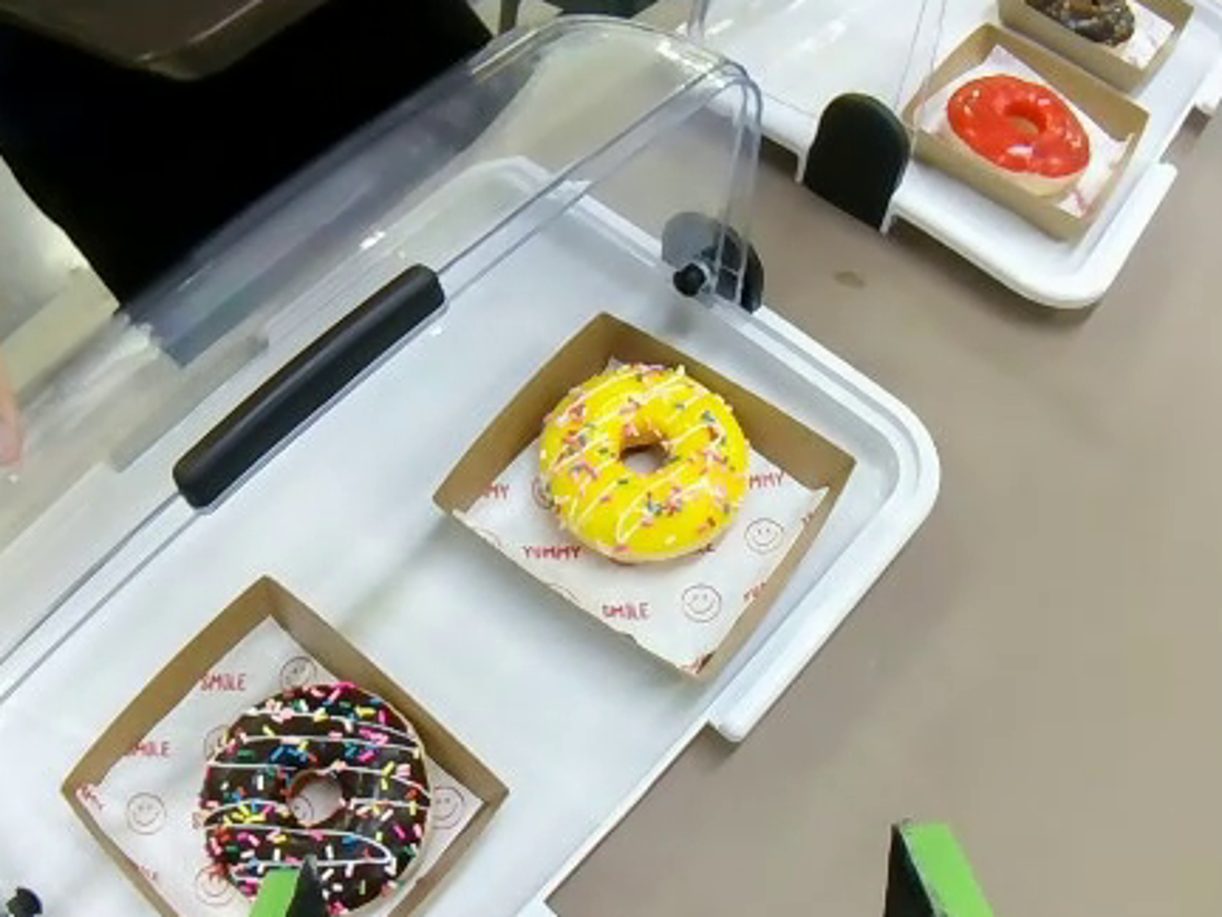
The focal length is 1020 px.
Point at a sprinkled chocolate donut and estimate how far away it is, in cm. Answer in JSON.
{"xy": [343, 737], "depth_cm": 38.3}
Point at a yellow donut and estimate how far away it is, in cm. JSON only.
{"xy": [637, 519], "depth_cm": 43.3}
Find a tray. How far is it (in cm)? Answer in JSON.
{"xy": [411, 590], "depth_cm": 45.0}
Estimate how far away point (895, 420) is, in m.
0.465
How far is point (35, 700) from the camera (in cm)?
42.6
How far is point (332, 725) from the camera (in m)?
0.386
